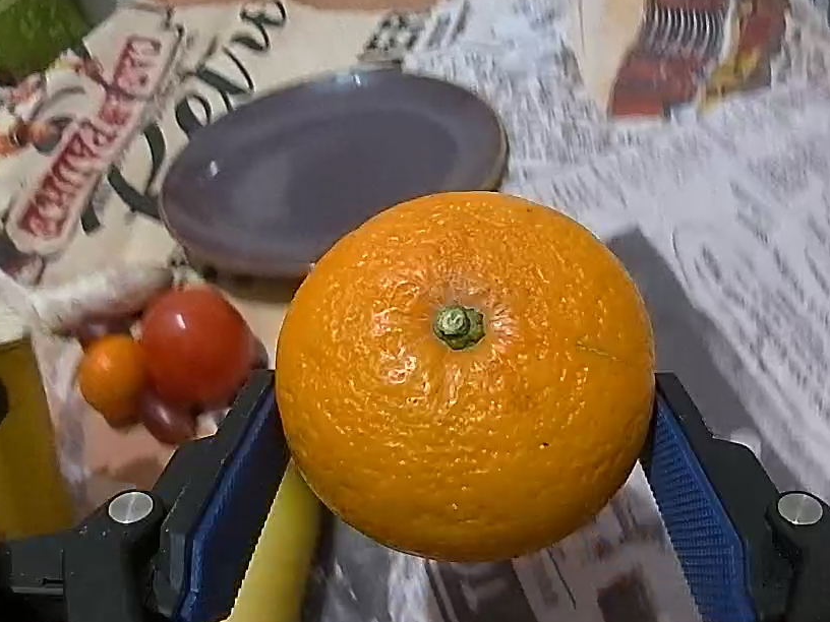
The nearer to the camera, of the red tomato located at (198, 343) and the small orange located at (464, 361), is the small orange.
A gripper closing on the small orange located at (464, 361) needs an opening of about 6.0 cm.
In camera coordinates, the dark purple plate located at (311, 159) has a depth of 36.4 cm.
